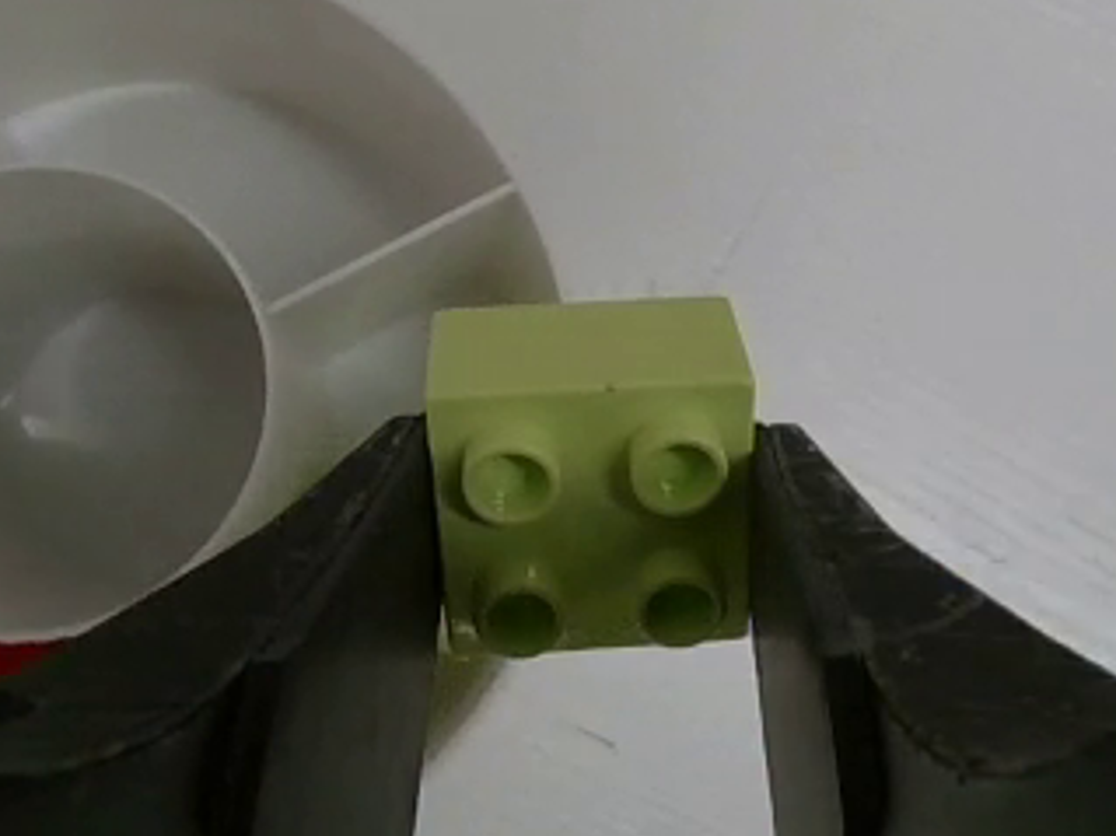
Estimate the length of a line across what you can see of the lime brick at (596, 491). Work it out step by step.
Real size ≈ 3.6 cm
Edge pixels: (582, 306), (608, 645)
Apparent size = √((608 − 582)² + (645 − 306)²) = 340 px
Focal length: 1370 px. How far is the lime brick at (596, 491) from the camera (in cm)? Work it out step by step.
Depth = focal length × real size / apparent size = 1370 × 3.6 / 340 = 14.5 cm
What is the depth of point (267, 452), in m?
0.178
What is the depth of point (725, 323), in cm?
14.7
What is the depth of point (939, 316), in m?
0.321
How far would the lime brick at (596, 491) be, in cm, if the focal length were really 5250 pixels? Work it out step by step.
Depth = focal length × real size / apparent size = 5250 × 3.6 / 340 = 55.6 cm
